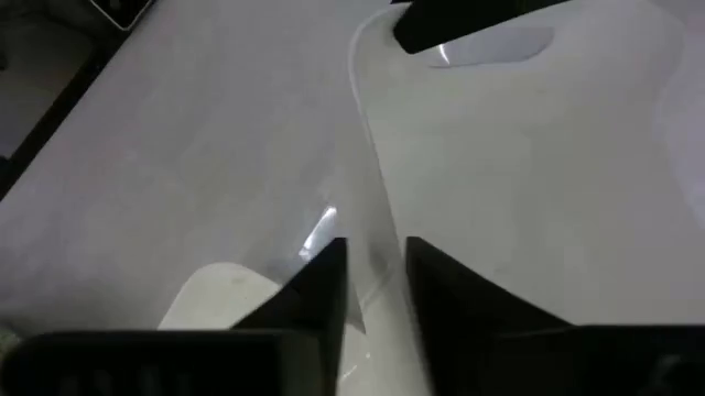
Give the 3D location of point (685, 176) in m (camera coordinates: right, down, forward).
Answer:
(0.267, -0.016, 0.284)

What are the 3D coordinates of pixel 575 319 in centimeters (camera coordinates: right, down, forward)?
(16.8, 9.2, 26.6)

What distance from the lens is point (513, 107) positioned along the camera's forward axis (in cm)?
29.2

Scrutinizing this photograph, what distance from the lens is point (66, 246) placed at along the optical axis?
27.9cm

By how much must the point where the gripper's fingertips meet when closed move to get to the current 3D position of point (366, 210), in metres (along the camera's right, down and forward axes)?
(0.002, -0.008, 0.171)

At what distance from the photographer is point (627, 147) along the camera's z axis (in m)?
0.288

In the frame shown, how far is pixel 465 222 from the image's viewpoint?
0.277 metres

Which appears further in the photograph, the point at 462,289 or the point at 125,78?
the point at 125,78

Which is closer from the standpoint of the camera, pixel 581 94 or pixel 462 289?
pixel 462 289

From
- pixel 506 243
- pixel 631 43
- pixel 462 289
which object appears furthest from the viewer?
pixel 631 43

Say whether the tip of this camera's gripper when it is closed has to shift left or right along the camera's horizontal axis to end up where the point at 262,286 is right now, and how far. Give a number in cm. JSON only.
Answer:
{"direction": "left", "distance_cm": 5.7}

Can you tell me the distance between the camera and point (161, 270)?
0.903 feet

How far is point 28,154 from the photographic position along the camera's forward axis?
0.951 ft

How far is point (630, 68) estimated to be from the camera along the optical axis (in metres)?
0.300

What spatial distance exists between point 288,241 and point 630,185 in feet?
0.901

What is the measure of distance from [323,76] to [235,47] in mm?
80

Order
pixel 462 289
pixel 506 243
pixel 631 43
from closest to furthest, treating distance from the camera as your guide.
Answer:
pixel 462 289 → pixel 506 243 → pixel 631 43

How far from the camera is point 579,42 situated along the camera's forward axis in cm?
30.4

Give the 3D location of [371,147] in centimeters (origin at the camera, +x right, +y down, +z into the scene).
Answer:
(1.7, -3.9, 28.8)

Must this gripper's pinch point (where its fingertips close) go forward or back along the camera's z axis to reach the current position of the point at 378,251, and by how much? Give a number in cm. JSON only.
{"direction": "forward", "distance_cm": 16.4}

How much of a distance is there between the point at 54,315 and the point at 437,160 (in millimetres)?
317

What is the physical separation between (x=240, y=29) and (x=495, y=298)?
1.036 ft

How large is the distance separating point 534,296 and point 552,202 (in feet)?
0.242

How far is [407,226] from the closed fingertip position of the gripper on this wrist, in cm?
17.1

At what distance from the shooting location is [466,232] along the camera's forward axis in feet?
0.905

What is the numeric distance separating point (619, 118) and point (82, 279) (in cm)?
44.8
